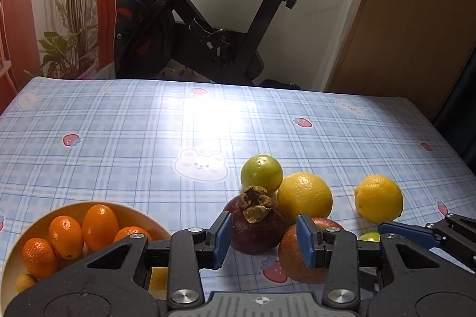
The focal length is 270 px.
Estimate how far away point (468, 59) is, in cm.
49.4
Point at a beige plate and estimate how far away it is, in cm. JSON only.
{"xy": [127, 216], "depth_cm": 21.8}
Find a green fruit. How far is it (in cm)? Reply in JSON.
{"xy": [261, 170], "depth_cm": 27.8}
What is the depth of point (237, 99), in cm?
43.4
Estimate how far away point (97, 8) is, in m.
0.73
